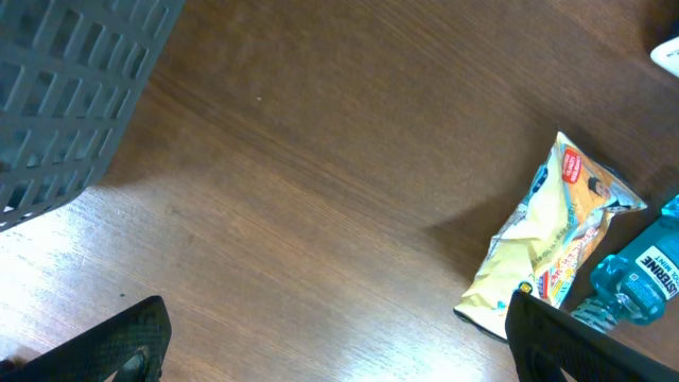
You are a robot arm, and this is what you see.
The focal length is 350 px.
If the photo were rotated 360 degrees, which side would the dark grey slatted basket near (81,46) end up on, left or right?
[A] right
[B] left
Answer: [B]
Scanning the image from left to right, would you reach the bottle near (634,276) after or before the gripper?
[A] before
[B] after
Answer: [B]
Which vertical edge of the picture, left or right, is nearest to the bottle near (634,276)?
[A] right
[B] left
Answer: [A]
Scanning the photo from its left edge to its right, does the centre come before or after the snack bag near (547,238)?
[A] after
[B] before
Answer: [B]
